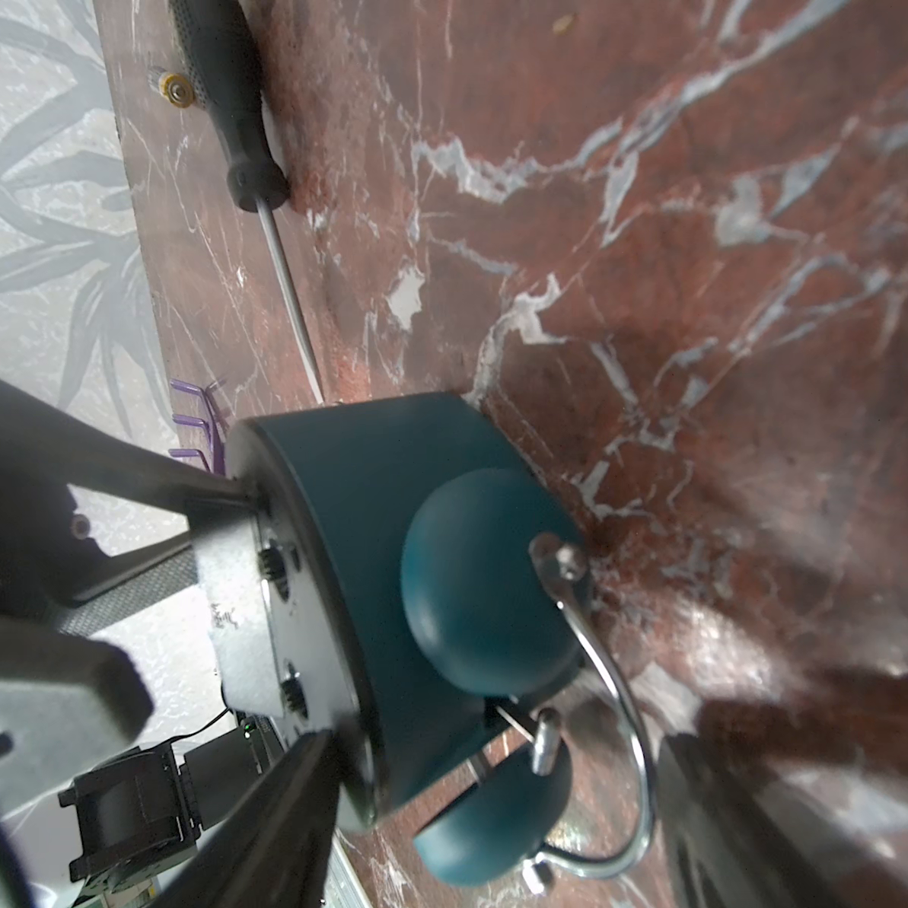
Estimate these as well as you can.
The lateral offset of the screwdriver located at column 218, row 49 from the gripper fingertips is 10 centimetres left.
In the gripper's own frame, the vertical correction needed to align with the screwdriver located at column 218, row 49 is 13 centimetres up.
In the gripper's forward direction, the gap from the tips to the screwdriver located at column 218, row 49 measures 16 centimetres.
